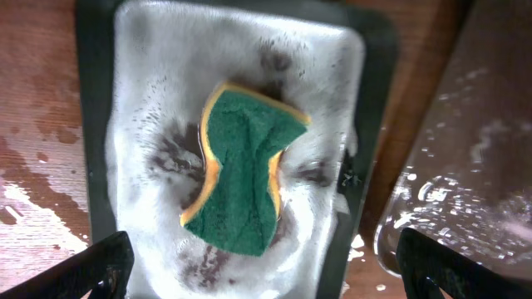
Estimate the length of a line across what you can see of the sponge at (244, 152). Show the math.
Physical size ~ 11.6 cm
Edge pixels: (215, 245), (263, 95)
Apparent size = sqrt((263 - 215)**2 + (245 - 95)**2) = 157 px
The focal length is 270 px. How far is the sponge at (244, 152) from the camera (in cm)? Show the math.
Distance = focal length * physical size / apparent size = 270 * 11.6 / 157 = 19.9 cm
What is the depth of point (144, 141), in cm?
20.2
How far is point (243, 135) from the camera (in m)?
0.185
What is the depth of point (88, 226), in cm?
22.1
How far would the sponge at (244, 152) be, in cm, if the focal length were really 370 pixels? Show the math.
Distance = focal length * physical size / apparent size = 370 * 11.6 / 157 = 27.3 cm
